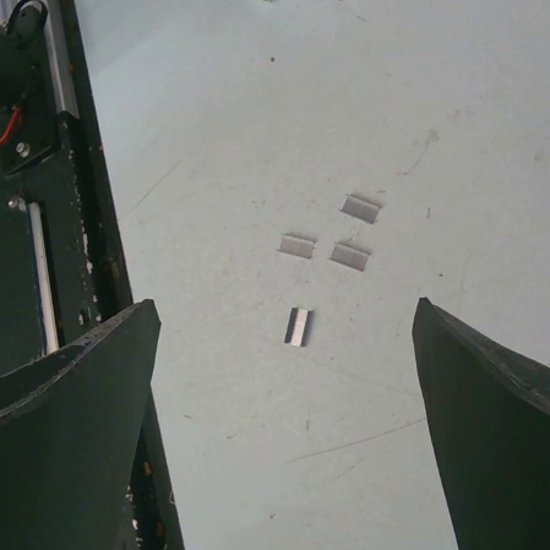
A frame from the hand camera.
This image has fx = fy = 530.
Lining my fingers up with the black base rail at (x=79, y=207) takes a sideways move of nineteen centimetres to the left.
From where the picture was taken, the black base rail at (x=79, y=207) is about forty-eight centimetres away.
